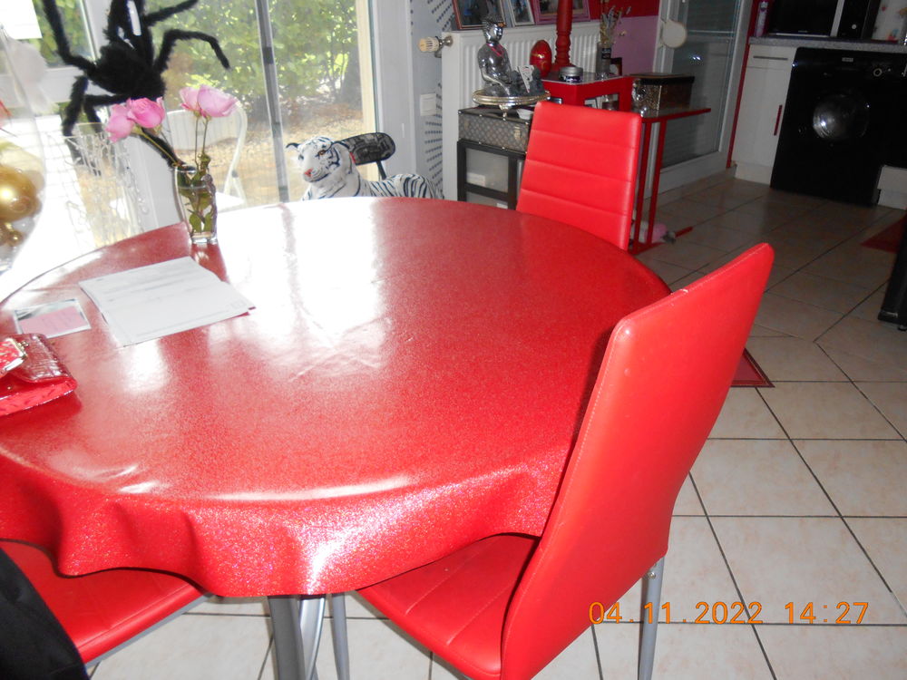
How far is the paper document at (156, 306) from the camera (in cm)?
123.0
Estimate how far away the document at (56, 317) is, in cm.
109.9
